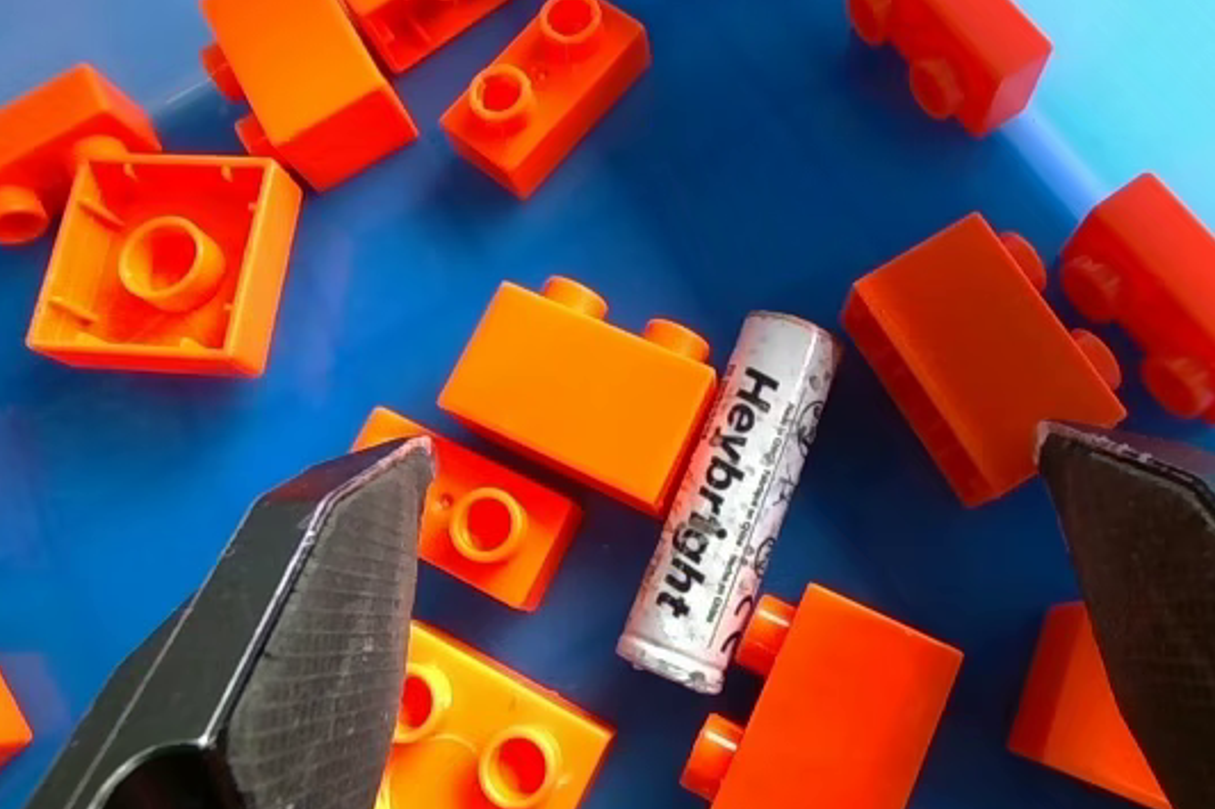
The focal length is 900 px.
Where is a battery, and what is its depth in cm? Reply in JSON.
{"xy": [728, 502], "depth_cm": 11.8}
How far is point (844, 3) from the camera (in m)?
0.152
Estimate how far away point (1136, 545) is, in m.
0.082
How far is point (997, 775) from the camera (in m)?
0.116
